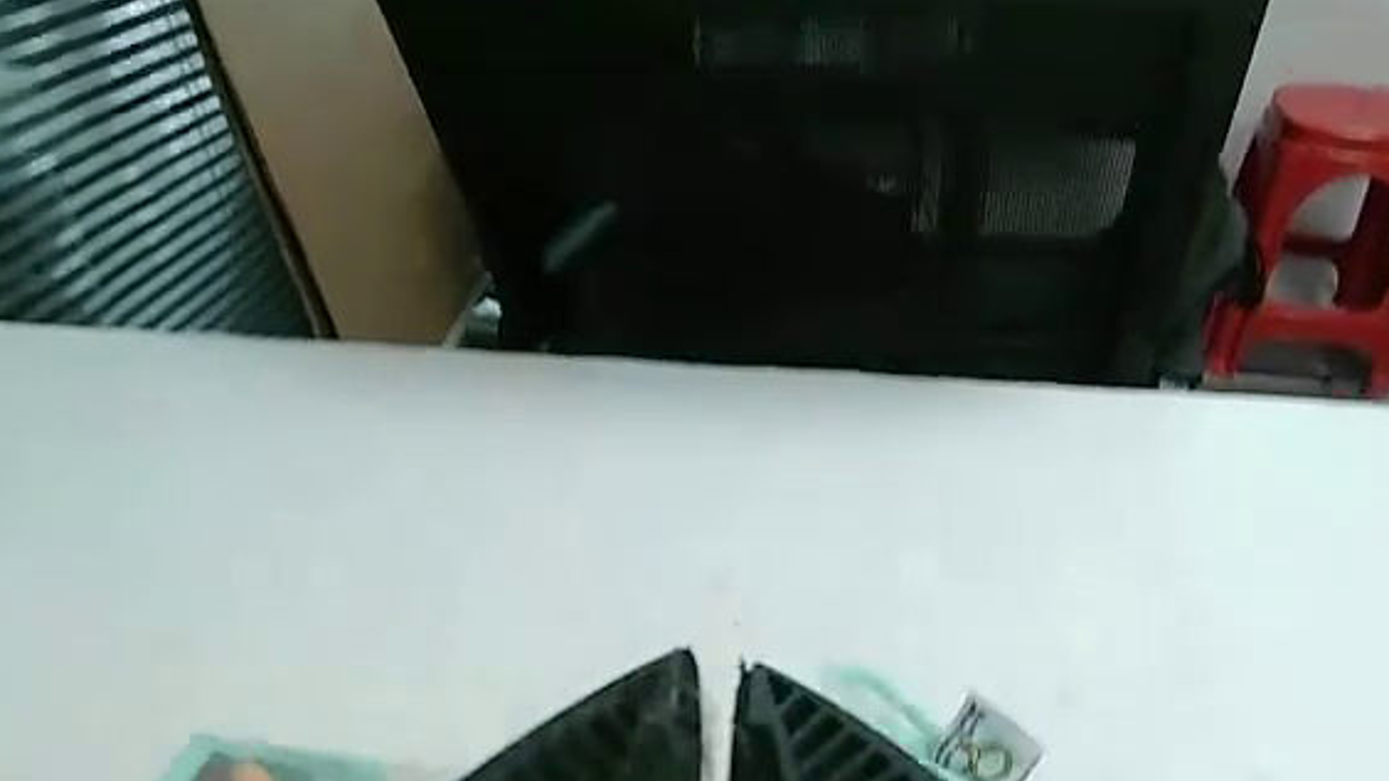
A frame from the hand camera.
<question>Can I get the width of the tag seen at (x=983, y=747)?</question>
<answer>2.9 centimeters</answer>
